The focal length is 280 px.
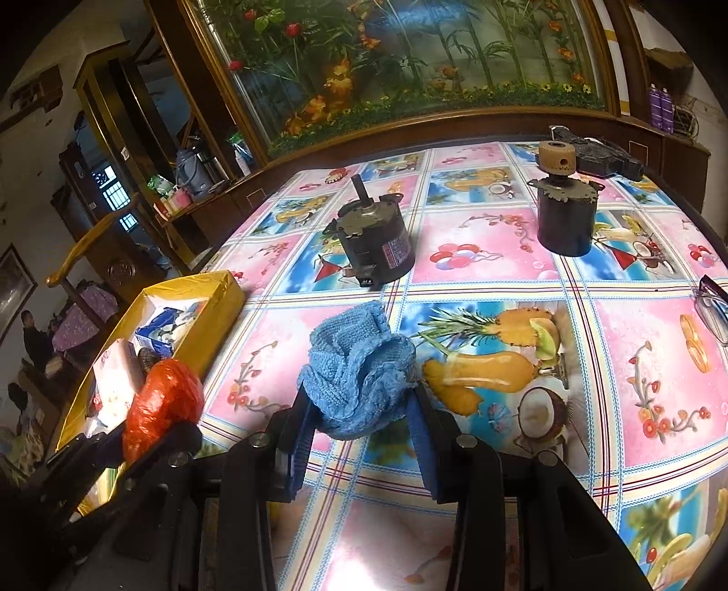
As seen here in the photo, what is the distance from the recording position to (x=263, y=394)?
20.9 cm

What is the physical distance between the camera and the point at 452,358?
0.575ft

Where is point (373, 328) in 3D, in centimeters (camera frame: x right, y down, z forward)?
(0.6, 0.6, 12.2)

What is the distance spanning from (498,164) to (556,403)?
398mm

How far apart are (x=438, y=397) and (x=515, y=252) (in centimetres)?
15.3

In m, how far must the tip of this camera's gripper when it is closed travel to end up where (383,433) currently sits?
0.046

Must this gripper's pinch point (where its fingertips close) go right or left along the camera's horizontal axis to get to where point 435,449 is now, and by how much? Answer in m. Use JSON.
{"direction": "right", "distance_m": 0.022}

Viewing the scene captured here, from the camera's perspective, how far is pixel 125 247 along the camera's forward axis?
2.331ft

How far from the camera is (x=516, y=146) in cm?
41.0

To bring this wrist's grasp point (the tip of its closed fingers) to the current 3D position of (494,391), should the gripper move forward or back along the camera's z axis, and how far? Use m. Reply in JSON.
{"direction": "forward", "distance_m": 0.019}

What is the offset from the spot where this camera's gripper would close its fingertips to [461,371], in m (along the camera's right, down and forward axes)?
(0.063, 0.000, 0.038)

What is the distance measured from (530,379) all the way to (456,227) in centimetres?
18.8

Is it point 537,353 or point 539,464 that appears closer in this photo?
point 539,464

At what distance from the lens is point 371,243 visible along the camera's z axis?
21.9 centimetres

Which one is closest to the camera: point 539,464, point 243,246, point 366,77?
point 539,464

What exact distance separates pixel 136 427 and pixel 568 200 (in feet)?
1.052

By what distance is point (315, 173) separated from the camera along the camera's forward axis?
61.0 cm

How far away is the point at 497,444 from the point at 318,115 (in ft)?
4.805

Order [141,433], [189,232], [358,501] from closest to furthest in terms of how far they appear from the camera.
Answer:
[141,433]
[358,501]
[189,232]

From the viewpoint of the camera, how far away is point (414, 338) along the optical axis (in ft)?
0.648

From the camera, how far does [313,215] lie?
0.434 metres

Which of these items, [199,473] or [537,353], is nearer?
[199,473]

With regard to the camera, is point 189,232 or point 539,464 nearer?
point 539,464

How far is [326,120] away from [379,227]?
4.227 ft

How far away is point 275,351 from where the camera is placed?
9.43 inches

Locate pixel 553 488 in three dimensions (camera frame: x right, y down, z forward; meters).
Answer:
(0.051, 0.046, 0.050)

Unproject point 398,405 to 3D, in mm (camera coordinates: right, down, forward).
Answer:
(15, 36, 106)
